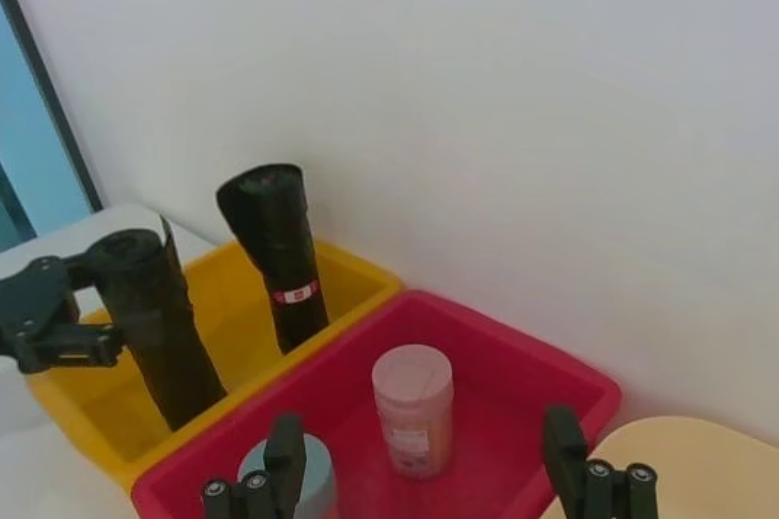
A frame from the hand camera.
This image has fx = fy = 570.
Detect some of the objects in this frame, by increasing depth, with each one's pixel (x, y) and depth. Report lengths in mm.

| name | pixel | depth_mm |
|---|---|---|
| pink lidded jar | [413, 385] | 340 |
| yellow plastic bin | [111, 416] | 452 |

